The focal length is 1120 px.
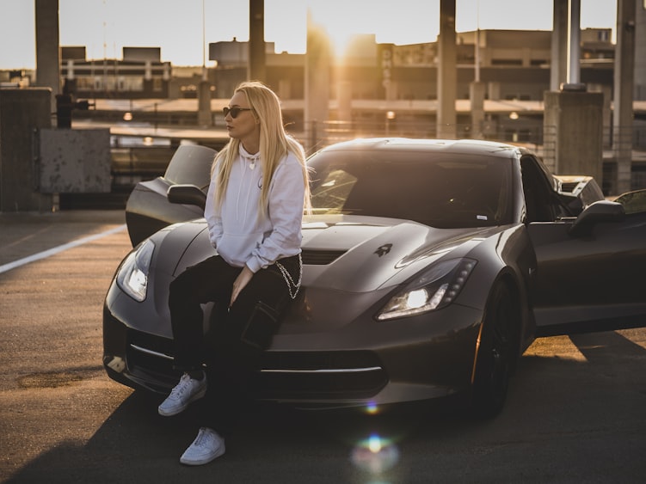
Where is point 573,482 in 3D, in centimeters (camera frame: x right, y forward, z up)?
(100, 447, -97)

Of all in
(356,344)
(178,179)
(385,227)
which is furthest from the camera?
(178,179)

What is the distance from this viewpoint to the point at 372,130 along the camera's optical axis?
236 feet

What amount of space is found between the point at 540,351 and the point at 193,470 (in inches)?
128

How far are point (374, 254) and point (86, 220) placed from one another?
1191cm

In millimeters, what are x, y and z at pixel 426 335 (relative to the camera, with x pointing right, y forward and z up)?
(450, 4878, -409)

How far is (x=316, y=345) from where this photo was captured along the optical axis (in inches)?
188

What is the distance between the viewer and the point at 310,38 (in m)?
40.5

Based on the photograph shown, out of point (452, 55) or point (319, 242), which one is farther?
point (452, 55)

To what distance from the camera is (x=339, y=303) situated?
493cm

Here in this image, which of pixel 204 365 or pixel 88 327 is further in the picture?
pixel 88 327

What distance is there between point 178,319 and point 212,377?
295 millimetres

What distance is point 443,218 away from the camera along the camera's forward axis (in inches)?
248

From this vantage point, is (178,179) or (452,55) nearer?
(178,179)

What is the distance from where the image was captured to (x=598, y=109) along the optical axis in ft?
68.0

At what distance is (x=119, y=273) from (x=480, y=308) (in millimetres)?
1849

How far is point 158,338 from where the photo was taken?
5.07m

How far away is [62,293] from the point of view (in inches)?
372

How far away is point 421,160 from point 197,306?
2.45m

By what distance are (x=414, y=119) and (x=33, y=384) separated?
7314cm

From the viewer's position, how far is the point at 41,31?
2327 centimetres

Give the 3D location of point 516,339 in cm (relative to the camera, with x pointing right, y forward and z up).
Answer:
(100, 576, -50)

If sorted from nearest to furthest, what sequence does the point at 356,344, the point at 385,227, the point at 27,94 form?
the point at 356,344, the point at 385,227, the point at 27,94
